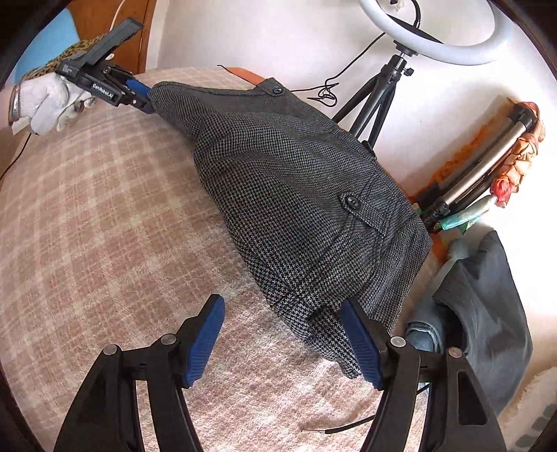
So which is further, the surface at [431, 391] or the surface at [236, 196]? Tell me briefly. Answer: I think the surface at [236, 196].
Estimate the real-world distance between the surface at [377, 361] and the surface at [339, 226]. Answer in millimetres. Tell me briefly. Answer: Close to 124 mm.
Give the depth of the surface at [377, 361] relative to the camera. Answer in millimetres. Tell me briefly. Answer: It's 62 mm away.
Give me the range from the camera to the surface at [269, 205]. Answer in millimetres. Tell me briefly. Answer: 155 mm or so.
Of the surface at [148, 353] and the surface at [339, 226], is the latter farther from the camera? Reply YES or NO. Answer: YES
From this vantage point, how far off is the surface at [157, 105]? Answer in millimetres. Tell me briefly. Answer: About 197 mm from the camera.
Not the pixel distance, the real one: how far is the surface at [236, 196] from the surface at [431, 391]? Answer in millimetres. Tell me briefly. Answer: Close to 161 mm.
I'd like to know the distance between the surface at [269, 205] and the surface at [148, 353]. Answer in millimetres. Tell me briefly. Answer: Estimated: 122 mm.
